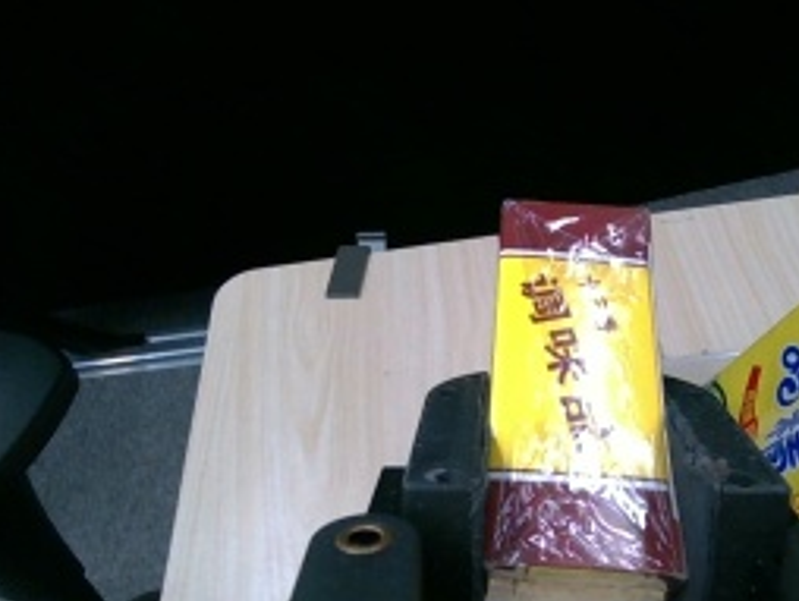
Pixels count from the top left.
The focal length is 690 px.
[request] How wide is the red-and-yellow seasoning box near <583, 511> from the gripper's point of view (cm)? A rough figure will do.
[reply] 2 centimetres
[request] Estimate the camera's range to the red-and-yellow seasoning box near <583, 511>. Give it in cm. A rough figure will do.
[reply] 8 centimetres
